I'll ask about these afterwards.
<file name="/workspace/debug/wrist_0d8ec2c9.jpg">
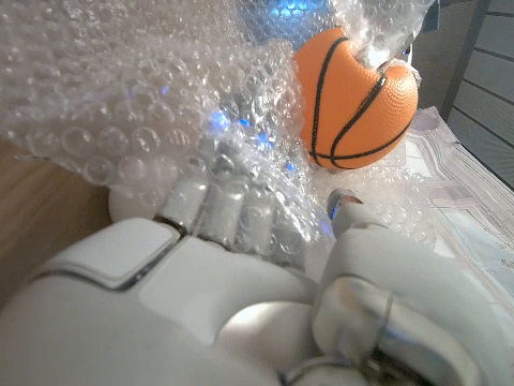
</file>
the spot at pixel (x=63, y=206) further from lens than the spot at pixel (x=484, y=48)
No.
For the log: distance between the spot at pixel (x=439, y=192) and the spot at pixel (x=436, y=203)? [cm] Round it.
7 cm.
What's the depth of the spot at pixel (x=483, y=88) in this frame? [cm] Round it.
156 cm.
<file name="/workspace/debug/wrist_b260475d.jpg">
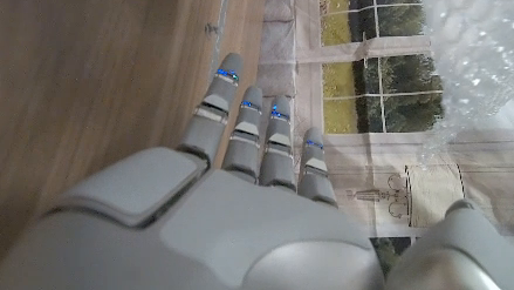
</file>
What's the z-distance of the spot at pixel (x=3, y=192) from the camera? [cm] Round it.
11 cm.
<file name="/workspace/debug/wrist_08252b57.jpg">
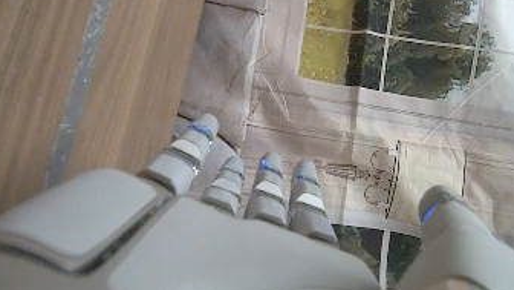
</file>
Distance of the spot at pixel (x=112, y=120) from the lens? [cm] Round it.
27 cm.
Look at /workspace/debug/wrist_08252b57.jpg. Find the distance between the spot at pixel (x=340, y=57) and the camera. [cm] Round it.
49 cm.
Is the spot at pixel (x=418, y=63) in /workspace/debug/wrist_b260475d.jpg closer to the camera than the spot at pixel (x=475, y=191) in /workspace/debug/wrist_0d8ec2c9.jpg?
Yes.
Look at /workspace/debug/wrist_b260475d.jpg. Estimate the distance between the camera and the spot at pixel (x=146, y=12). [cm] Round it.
17 cm.
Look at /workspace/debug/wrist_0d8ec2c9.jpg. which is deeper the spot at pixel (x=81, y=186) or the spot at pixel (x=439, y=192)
The spot at pixel (x=439, y=192).
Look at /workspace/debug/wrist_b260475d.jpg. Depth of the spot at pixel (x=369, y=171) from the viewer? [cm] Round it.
48 cm.
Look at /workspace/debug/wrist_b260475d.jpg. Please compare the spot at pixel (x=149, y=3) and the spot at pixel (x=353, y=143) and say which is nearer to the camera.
The spot at pixel (x=149, y=3).
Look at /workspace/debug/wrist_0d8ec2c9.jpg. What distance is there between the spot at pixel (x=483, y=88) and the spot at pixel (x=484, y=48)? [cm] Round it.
23 cm.
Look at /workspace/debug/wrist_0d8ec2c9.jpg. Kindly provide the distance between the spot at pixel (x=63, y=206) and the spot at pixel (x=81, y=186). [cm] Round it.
2 cm.
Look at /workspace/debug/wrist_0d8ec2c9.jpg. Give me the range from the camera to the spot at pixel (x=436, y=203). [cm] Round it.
70 cm.
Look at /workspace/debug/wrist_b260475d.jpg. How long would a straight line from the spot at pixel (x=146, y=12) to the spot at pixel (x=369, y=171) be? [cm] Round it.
44 cm.
